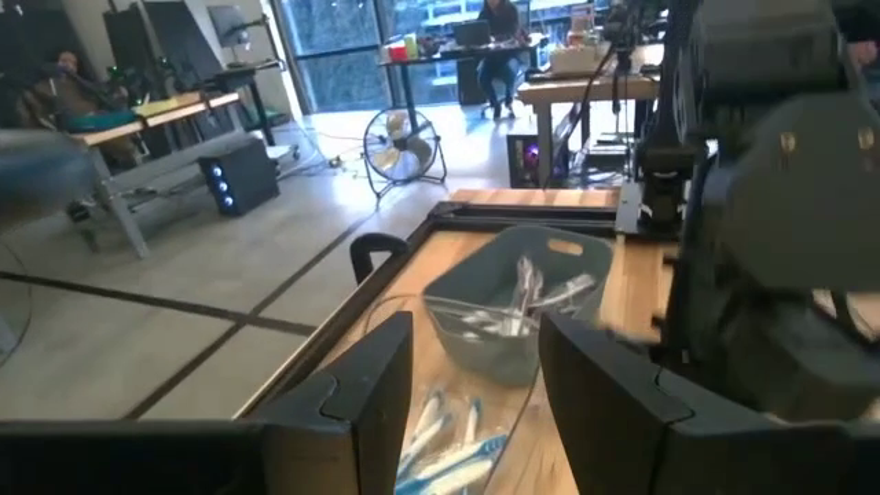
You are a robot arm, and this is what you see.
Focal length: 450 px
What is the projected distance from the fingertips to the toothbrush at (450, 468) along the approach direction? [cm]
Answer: roughly 19.4 centimeters
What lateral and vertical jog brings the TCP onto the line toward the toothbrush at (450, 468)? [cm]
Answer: left: 0.5 centimeters, down: 24.5 centimeters
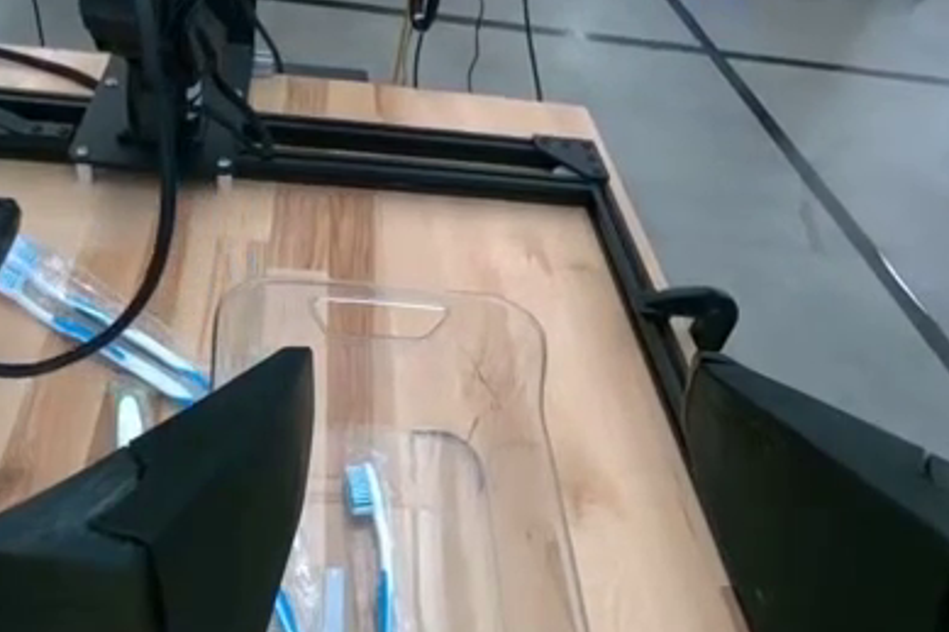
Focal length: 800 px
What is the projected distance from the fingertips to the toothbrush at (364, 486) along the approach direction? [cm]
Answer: roughly 27.3 centimeters
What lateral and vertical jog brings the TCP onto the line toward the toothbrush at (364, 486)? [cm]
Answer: left: 4.6 centimeters, down: 22.6 centimeters
